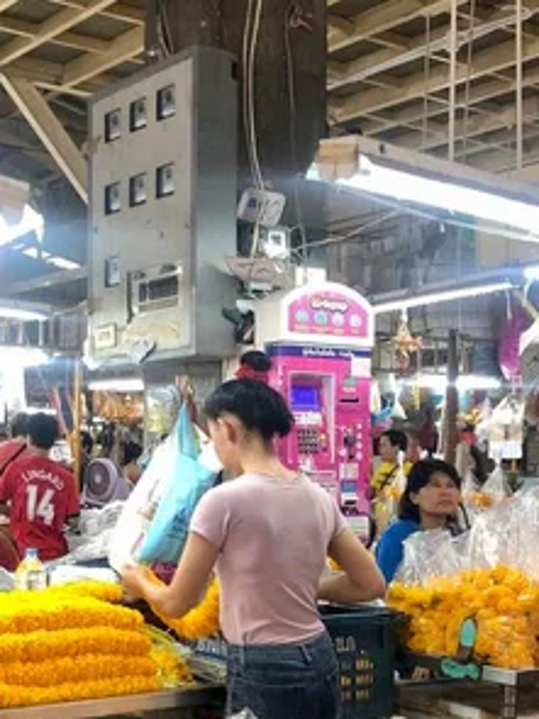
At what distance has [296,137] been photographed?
579 centimetres

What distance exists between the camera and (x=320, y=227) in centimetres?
598

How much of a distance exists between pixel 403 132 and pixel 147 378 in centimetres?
673

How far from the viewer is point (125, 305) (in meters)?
5.59

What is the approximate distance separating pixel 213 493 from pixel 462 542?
1862 mm

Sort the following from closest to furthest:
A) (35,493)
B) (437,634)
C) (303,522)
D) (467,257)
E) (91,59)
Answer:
(303,522), (437,634), (35,493), (91,59), (467,257)

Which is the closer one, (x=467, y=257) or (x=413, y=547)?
(x=413, y=547)

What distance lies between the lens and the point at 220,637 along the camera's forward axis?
397cm

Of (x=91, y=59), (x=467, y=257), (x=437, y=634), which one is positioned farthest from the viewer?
(x=467, y=257)

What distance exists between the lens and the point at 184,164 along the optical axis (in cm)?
533

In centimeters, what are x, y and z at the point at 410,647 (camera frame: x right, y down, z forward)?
(53, 107, 430)

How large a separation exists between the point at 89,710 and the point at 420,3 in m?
6.30

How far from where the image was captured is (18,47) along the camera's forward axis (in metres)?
9.12

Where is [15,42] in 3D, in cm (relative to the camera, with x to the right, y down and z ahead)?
(-193, -238, 910)

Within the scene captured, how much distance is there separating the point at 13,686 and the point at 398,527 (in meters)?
2.48

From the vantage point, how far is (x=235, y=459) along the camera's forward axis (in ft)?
12.0

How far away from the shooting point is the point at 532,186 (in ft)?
15.7

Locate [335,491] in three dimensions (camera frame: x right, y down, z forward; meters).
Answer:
(0.30, 0.61, 5.43)

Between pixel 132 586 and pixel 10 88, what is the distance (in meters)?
6.51

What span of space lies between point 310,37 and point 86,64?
3.96m

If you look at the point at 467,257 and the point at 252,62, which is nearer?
the point at 252,62

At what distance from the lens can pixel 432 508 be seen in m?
5.49

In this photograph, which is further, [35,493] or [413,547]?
[35,493]
